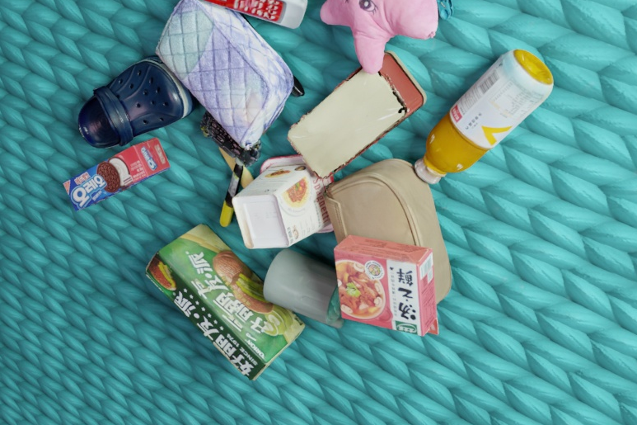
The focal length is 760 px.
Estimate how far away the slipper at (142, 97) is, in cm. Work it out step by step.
Edge pixels: (81, 134), (182, 84)
True size across the line of sight ≈ 17.2 cm
Apparent size = sqrt((182 - 81)^2 + (134 - 84)^2) = 113 px
Depth = focal length * true size / apparent size = 760 * 17.2 / 113 = 115.7 cm
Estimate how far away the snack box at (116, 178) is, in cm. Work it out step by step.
Edge pixels: (68, 196), (164, 150)
True size across the line of sight ≈ 17.5 cm
Apparent size = sqrt((164 - 68)^2 + (196 - 150)^2) = 106 px
Depth = focal length * true size / apparent size = 760 * 17.5 / 106 = 125.5 cm
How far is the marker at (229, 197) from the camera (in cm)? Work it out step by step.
Edge pixels: (238, 163), (223, 227)
True size across the line of sight ≈ 9.9 cm
Apparent size = sqrt((238 - 223)^2 + (227 - 163)^2) = 66 px
Depth = focal length * true size / apparent size = 760 * 9.9 / 66 = 114.0 cm
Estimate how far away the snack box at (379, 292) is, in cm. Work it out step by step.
Edge pixels: (337, 285), (435, 285)
True size across the line of sight ≈ 12.0 cm
Apparent size = 435 - 337 = 98 px
Depth = focal length * true size / apparent size = 760 * 12.0 / 98 = 93.1 cm
